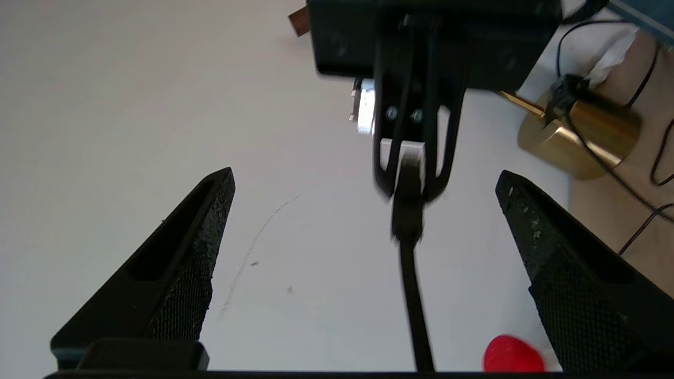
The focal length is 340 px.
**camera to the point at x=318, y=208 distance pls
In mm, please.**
413 mm

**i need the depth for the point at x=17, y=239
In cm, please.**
32 cm

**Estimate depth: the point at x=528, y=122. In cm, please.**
54 cm

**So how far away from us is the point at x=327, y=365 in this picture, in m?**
0.34 m

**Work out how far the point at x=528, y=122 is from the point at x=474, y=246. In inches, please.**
9 in

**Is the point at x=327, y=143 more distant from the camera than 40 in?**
No

